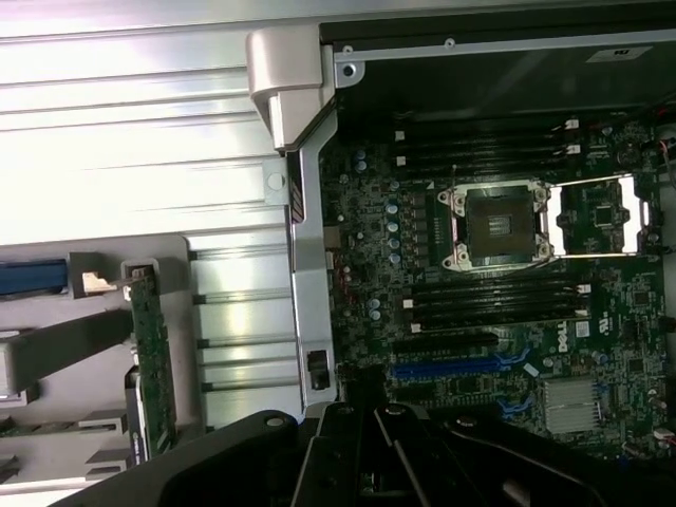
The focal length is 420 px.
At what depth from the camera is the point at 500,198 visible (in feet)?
1.151

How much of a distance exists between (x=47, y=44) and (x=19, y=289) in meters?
0.230

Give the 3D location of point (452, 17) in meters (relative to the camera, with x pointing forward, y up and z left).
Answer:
(0.199, 0.116, -0.056)

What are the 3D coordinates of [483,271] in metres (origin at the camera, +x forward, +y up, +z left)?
(0.353, -0.011, -0.124)

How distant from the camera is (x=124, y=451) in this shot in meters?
0.358

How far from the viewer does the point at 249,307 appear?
37.0 cm

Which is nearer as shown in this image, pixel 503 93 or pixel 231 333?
pixel 503 93

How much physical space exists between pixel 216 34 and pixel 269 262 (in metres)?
0.205

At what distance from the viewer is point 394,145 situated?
34.4 centimetres

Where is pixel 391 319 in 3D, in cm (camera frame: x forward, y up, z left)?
(35.4, -5.2, -4.6)

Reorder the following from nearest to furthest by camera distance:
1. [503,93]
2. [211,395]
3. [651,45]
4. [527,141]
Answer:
[651,45]
[503,93]
[527,141]
[211,395]

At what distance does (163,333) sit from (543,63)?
333mm

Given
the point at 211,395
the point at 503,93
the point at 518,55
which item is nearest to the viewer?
the point at 518,55

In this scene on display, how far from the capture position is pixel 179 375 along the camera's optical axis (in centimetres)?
36.8

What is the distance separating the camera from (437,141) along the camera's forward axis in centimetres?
34.7

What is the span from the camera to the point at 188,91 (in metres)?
0.363

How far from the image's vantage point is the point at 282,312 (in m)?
0.370

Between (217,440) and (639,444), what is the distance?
1.370ft

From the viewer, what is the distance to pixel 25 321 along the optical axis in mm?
362

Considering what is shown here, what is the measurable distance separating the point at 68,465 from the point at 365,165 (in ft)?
1.220

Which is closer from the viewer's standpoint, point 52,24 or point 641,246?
point 641,246

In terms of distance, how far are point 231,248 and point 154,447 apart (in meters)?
0.166

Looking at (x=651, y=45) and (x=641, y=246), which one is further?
(x=641, y=246)
